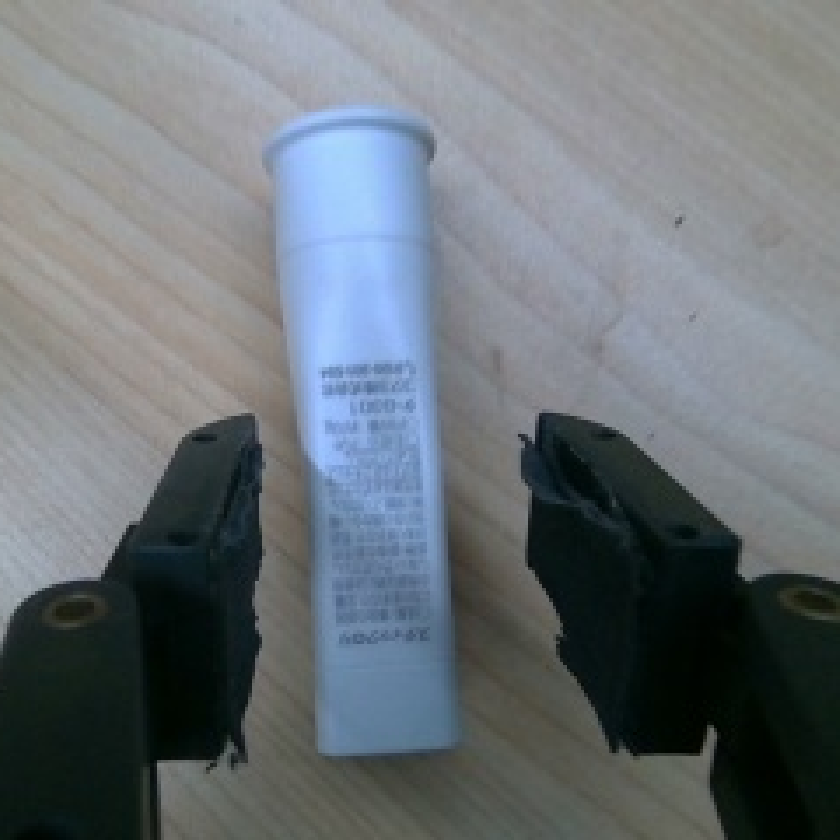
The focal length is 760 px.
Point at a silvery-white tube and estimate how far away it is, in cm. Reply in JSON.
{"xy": [351, 155], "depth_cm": 10.6}
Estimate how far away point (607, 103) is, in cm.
13.4
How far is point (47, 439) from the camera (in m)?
0.13
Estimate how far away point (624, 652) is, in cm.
7.3
